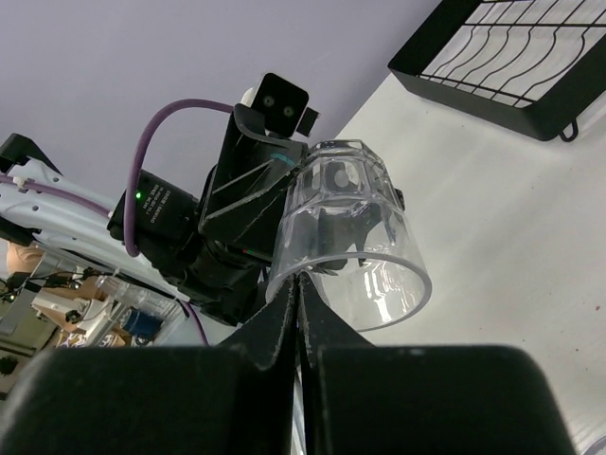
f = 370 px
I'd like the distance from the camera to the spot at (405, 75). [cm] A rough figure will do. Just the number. 53
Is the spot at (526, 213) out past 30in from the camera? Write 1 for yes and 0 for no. 0
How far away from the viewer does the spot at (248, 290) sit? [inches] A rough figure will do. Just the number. 20
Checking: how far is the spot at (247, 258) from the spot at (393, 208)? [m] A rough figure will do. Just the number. 0.12
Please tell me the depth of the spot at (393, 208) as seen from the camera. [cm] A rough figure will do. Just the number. 15
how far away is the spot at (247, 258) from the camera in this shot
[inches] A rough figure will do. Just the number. 9
